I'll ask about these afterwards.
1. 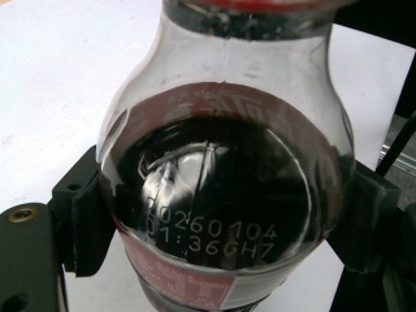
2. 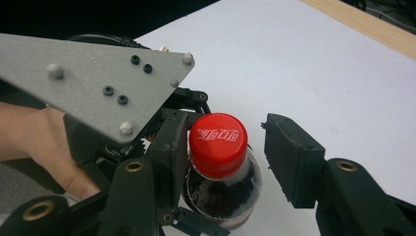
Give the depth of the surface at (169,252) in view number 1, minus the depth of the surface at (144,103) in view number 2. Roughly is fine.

-6 centimeters

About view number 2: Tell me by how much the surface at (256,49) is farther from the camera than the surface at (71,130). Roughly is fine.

27 centimeters

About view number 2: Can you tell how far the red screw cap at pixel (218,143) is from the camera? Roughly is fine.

9 centimeters

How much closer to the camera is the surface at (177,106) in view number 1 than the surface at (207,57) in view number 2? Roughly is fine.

36 centimeters

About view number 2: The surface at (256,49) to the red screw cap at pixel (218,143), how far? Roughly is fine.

38 centimeters

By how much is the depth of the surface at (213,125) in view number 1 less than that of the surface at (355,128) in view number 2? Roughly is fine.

25 centimeters

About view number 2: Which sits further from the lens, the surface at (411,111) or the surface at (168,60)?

The surface at (411,111)

